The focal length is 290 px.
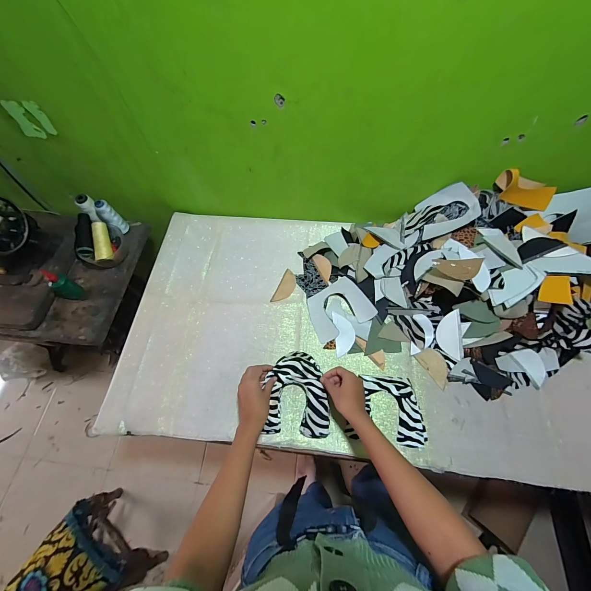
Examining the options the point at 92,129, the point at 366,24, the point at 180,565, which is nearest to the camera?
the point at 180,565

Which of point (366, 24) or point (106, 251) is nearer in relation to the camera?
point (366, 24)

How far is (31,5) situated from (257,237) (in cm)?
57.3

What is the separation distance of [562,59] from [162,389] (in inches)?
37.36

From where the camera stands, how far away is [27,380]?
1.395 meters

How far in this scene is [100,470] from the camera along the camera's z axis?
120.9 centimetres

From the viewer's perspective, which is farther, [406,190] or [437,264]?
[406,190]

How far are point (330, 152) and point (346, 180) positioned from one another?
0.089 meters

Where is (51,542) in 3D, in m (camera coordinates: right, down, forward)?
(-0.712, 0.719, 0.835)

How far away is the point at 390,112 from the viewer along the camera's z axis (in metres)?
0.576

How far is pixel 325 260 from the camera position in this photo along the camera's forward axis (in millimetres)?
763

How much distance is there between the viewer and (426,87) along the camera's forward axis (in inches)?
20.37

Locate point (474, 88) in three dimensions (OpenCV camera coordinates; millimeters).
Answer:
(313, -363, 502)

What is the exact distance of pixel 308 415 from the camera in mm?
595

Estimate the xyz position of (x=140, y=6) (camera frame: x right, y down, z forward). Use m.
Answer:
(-0.240, -0.446, 0.443)

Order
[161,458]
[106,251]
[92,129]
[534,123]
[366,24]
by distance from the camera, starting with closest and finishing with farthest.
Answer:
[366,24] < [534,123] < [92,129] < [106,251] < [161,458]

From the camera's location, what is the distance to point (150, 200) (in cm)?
87.5

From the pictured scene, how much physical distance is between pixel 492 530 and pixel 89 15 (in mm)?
1780

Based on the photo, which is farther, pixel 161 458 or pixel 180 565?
pixel 161 458

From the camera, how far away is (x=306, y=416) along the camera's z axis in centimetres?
59.5

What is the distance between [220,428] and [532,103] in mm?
852

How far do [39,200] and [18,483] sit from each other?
3.960 ft

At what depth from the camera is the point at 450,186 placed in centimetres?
67.4
